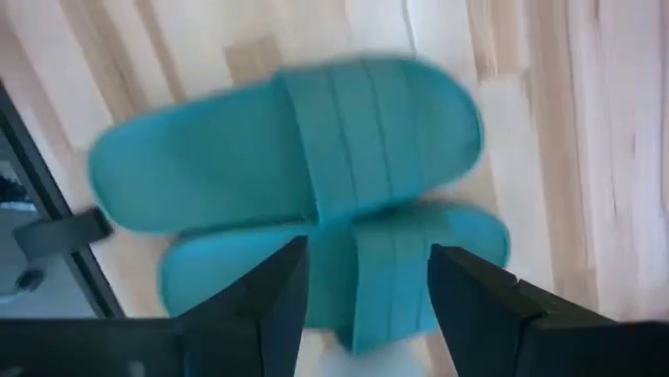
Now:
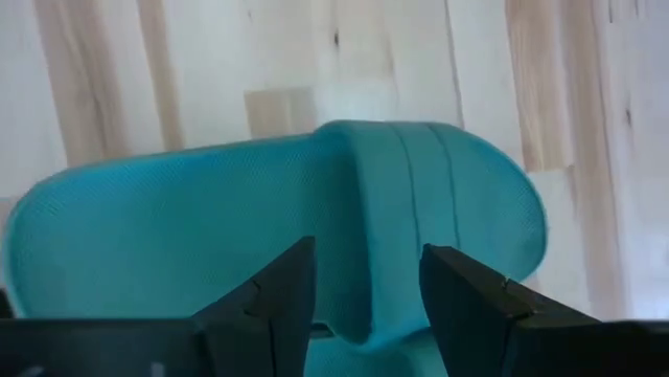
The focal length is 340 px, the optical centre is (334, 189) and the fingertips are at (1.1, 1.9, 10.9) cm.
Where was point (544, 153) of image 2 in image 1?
[497, 60]
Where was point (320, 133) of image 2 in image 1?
[273, 82]
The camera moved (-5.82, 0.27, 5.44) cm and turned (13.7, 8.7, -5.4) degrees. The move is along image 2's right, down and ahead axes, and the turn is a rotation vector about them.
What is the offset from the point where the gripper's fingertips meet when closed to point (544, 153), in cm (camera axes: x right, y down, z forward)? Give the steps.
Same point in image 1: (497, 60)
Lens distortion: small
With the camera's turn undone = (497, 60) rotated by (-13.7, -8.7, 5.4) degrees = (437, 163)
Parallax in x = 437 - 544 = -107 px
Pixels from centre = 437 - 334 = 103 px
Depth = (focal length * move right - pixels from centre * move ahead) / parallax = (340 * (-5.82) - 103 * 5.44) / (-107) = (-1978.8 - 560.32) / (-107) = -2539.12 / (-107) = 23.7 cm
Right of the camera ~ 14.8 cm
Down from the camera ~ -2.5 cm
From the fingertips = (right, down, depth) - fingertips = (14.8, -2.5, 23.7) - (1.1, 1.9, 10.9) = (13.7, -4.4, 12.8) cm
Between the fingers? no
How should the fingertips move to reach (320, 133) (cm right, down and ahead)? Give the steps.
Same point in image 1: (273, 82)
Lens distortion: small
With the camera's turn undone = (273, 82) rotated by (-13.7, -8.7, 5.4) degrees = (229, 157)
Parallax in x = 229 - 320 = -91 px
Pixels from centre = 229 - 334 = -105 px
Depth = (focal length * move right - pixels from centre * move ahead) / parallax = (340 * (-5.82) - (-105) * 5.44) / (-91) = (-1978.8 - (-571.2)) / (-91) = -1407.6 / (-91) = 15.5 cm
Right of the camera = (x - centre x) * depth / focal length = (320 - 334) * 15.5 / 340 = -0.6 cm
Down from the camera = (y - centre y) * depth / focal length = (133 - 189) * 15.5 / 340 = -2.6 cm
From the fingertips = (right, down, depth) - fingertips = (-0.6, -2.6, 15.5) - (1.1, 1.9, 10.9) = (-1.7, -4.5, 4.6) cm
Between the fingers? no
